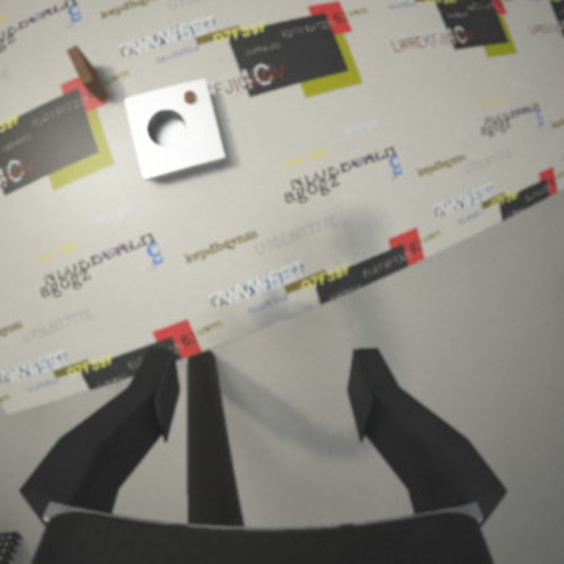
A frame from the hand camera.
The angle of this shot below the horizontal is 72 degrees.
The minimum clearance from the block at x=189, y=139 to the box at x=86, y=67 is 27 mm.
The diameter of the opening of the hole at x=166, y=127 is 31 mm.
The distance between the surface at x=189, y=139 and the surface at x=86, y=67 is 98 mm.
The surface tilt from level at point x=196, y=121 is 0 degrees.
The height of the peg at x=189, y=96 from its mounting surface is 6 mm.
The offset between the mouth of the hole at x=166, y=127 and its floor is 39 mm.
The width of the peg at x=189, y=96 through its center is 10 mm.
